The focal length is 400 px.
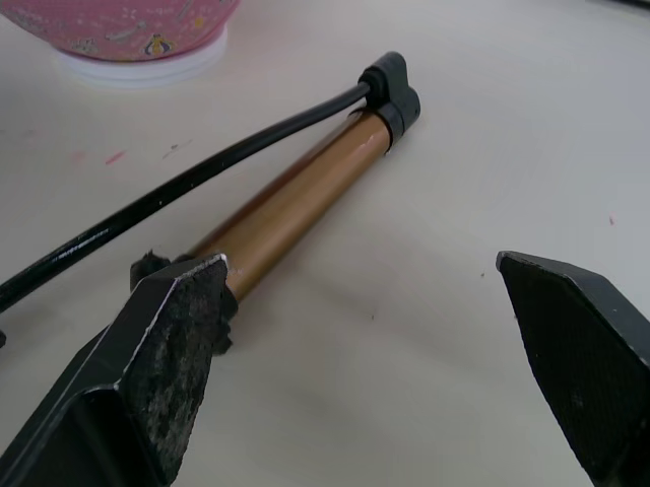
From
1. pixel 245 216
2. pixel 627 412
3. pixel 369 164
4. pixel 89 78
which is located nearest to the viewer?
pixel 627 412

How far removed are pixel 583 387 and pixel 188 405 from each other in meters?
0.073

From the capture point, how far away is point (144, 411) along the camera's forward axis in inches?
2.34

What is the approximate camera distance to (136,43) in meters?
0.233

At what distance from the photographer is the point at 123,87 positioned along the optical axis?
27.2 centimetres

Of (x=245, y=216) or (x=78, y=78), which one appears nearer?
(x=245, y=216)

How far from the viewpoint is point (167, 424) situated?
2.58 inches

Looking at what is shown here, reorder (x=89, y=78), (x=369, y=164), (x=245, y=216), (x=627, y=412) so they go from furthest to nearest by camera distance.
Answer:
(x=89, y=78) → (x=369, y=164) → (x=245, y=216) → (x=627, y=412)

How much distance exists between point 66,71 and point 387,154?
9.45 inches

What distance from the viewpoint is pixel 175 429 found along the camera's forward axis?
0.225 feet

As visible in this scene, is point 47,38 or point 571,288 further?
point 47,38

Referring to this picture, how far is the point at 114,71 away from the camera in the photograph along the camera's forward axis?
25.8 centimetres

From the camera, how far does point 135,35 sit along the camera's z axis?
22.7cm

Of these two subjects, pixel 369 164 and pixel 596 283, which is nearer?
pixel 596 283

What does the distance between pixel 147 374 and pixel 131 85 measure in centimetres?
27.1

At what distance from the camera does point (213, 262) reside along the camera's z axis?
0.093 m

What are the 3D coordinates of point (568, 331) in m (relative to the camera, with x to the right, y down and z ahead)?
(0.046, 0.017, 0.073)

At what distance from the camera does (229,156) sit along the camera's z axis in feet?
0.522

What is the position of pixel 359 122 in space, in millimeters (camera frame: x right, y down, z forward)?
(18, -65, 211)

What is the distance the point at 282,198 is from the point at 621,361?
13.5 cm

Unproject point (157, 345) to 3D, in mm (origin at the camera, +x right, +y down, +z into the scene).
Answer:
(-28, 17, 64)

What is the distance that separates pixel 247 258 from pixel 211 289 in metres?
0.063
